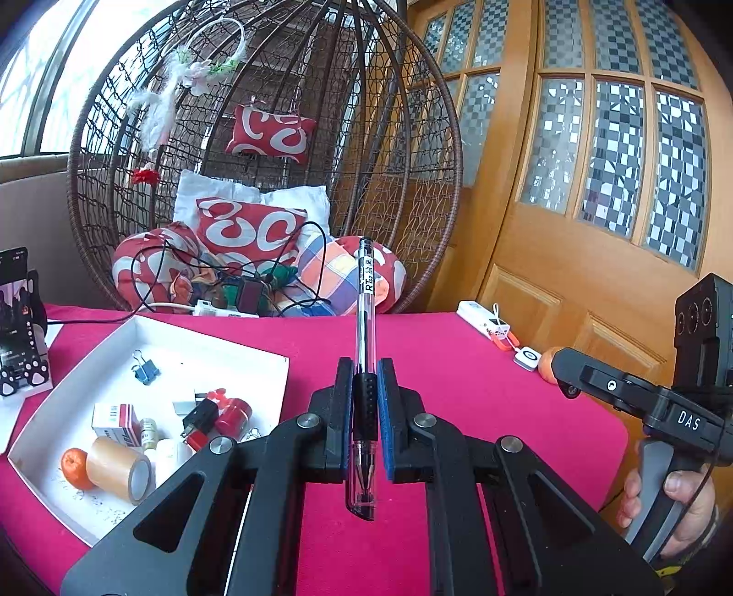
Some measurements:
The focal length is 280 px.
Operator: Please estimate how far the pen at <365, 349> lies from point <150, 356>.
1) 14 inches
2) 3 inches
3) 7 inches
Robot: 1
Operator: Is the distance from the camera to the pen at <365, 349> smaller than the distance from the camera to the white tray at <275, 362>?
1) Yes
2) No
Robot: 1
Operator: Tell me which of point <352, 280> and point <303, 402> is more distant from the lens.
1) point <352, 280>
2) point <303, 402>
Robot: 1
Operator: Give me the range from the camera to point <368, 449>. Measure in inches.
Robot: 4 inches
